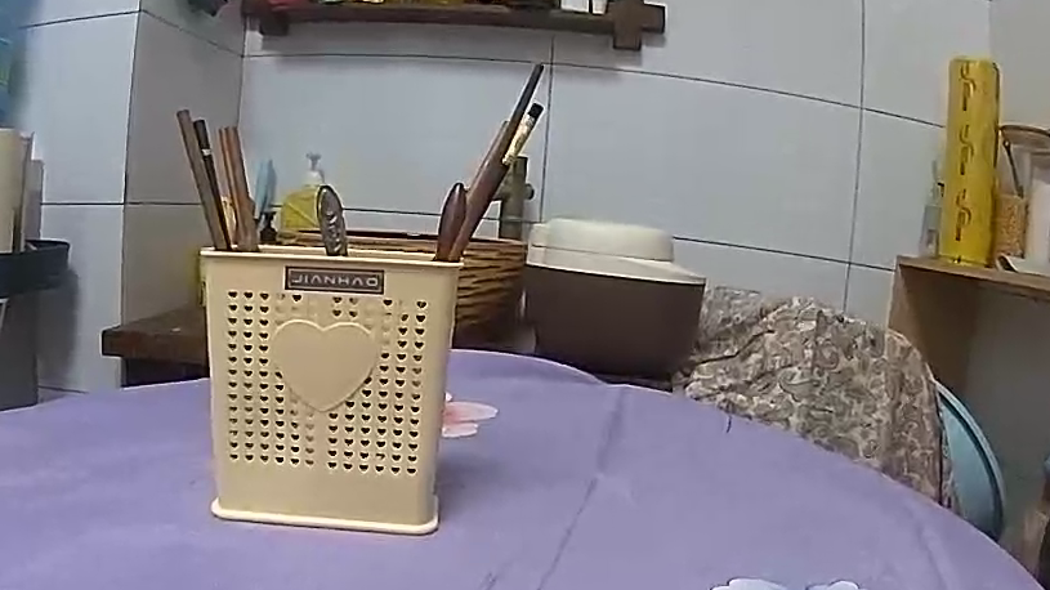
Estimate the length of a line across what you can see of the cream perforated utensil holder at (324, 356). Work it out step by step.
Real size ≈ 13.0 cm
Edge pixels: (210, 378), (444, 396)
Apparent size = √((444 - 210)² + (396 - 378)²) = 235 px
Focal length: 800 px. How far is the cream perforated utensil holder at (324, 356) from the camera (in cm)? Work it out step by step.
Distance from the camera = focal length · real size / apparent size = 800 · 13.0 / 235 = 44.3 cm
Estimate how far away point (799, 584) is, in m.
0.399
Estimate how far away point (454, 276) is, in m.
0.412
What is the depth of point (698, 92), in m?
1.297
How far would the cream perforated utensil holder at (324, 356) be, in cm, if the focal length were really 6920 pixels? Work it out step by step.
Distance from the camera = focal length · real size / apparent size = 6920 · 13.0 / 235 = 382.8 cm
